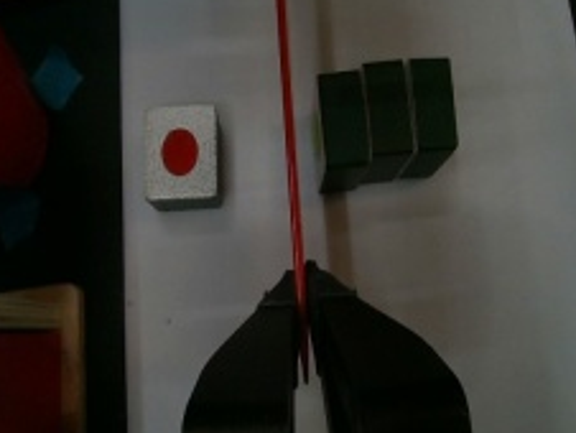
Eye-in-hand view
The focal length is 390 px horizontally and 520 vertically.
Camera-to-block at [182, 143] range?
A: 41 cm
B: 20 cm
B
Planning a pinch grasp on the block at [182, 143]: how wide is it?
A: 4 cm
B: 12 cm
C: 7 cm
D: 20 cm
A
